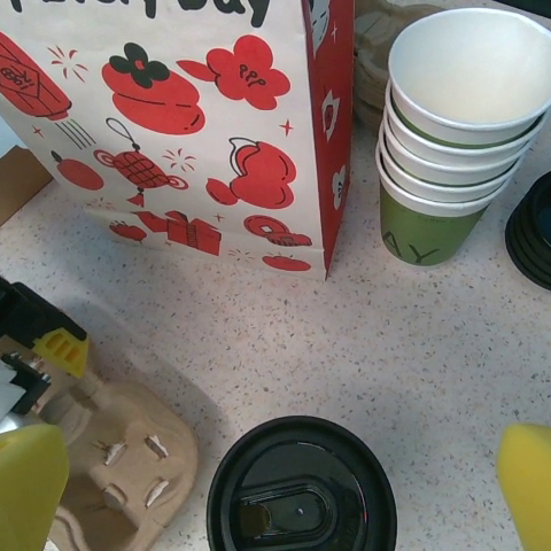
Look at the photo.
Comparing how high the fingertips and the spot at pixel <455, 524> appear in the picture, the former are higher.
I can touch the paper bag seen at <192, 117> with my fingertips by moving 4.6 cm to the left, 4.4 cm up and 18.8 cm forward.
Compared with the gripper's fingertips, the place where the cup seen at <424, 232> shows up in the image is higher.
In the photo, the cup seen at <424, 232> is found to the right of the gripper.
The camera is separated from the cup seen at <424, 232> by 31.3 cm.
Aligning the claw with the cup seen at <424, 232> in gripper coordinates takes 10.2 cm to the right and 3.6 cm down.
